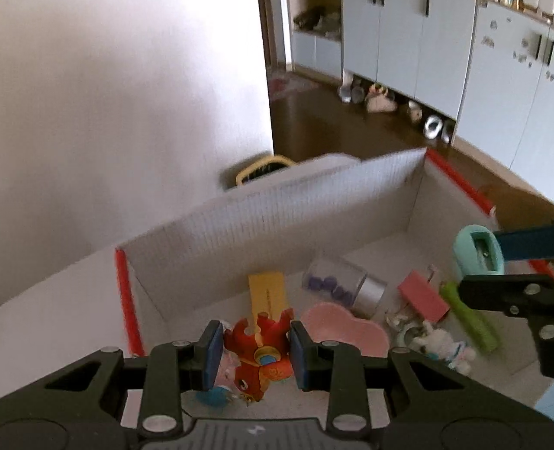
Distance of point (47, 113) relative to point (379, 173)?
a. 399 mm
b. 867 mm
b
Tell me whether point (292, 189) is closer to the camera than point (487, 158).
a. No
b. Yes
b
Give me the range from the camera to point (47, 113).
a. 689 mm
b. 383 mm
a
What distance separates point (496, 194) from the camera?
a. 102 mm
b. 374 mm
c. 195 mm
b
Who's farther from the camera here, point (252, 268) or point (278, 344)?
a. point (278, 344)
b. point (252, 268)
b
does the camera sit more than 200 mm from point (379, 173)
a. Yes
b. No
a
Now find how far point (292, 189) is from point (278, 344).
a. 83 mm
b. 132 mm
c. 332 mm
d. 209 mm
b
